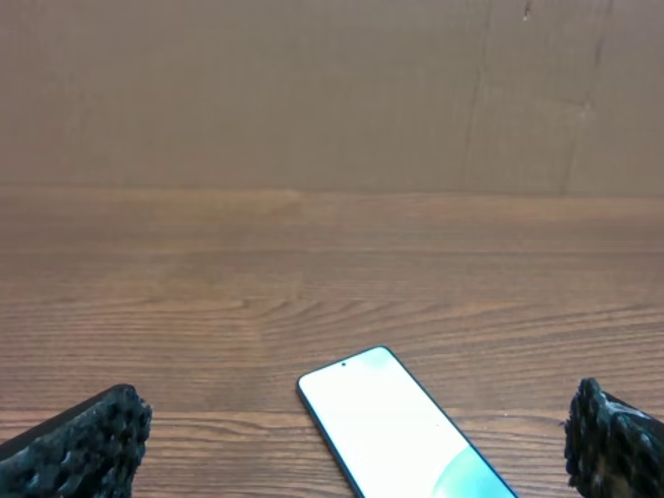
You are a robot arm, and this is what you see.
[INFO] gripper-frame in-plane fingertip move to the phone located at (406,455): right 2.6 centimetres; down 15.1 centimetres
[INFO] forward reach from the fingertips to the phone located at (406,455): 11.2 centimetres
